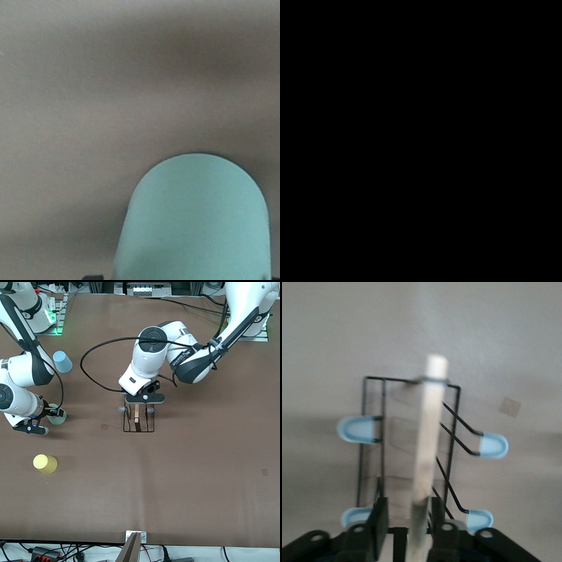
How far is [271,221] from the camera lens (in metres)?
0.20

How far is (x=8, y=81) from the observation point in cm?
19.9

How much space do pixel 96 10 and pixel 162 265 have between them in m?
0.11

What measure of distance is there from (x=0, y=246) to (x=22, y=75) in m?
0.09

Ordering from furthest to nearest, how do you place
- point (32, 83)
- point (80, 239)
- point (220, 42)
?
1. point (80, 239)
2. point (32, 83)
3. point (220, 42)

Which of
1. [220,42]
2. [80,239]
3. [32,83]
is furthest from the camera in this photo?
[80,239]

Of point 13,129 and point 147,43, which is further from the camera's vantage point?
point 13,129

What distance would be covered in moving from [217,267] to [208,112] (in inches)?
2.98

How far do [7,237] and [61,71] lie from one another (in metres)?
0.09

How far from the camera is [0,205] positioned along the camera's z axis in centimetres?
22.2

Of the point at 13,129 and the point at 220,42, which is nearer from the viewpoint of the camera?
the point at 220,42

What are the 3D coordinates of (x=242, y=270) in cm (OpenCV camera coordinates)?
(3.3, 4.2, 13.5)

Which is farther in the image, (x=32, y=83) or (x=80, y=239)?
(x=80, y=239)

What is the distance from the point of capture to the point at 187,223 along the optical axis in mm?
150

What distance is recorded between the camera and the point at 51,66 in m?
0.19

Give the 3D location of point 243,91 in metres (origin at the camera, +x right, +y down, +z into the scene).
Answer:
(0.045, -0.021, 0.181)

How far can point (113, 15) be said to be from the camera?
0.594 feet

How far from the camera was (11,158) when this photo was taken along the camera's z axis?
212 millimetres

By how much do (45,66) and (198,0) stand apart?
0.234ft

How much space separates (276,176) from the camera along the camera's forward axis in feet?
0.63

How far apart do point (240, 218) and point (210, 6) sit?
0.09 metres

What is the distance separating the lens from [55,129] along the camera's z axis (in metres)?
0.20

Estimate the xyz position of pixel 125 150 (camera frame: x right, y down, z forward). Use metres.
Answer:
(-0.006, 0.005, 0.201)
